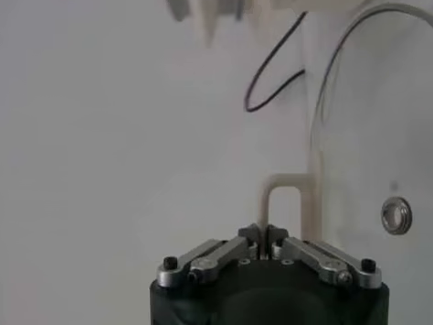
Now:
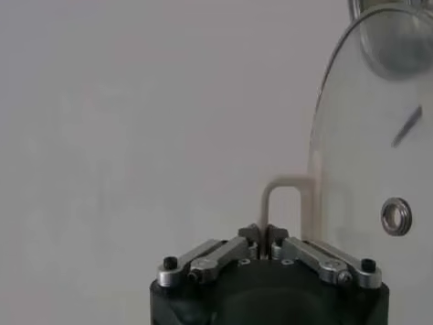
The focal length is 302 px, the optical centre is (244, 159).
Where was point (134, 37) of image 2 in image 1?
[18, 19]
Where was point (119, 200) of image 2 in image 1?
out of view
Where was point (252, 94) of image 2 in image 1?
[129, 71]
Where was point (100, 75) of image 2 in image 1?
out of view
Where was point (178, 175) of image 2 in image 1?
[57, 146]
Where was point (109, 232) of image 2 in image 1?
out of view
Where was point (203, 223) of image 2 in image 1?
[79, 192]
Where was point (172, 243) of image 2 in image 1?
[48, 214]
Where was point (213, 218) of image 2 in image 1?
[89, 187]
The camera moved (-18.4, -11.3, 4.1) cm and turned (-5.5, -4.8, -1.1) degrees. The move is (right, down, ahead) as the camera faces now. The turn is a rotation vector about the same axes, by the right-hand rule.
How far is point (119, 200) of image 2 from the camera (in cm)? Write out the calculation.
Same point in image 1: out of view, so can't triangulate
Depth by eye ≈ 54.7 cm
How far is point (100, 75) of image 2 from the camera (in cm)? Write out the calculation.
Same point in image 1: out of view, so can't triangulate
Depth by eye ≈ 53.8 cm
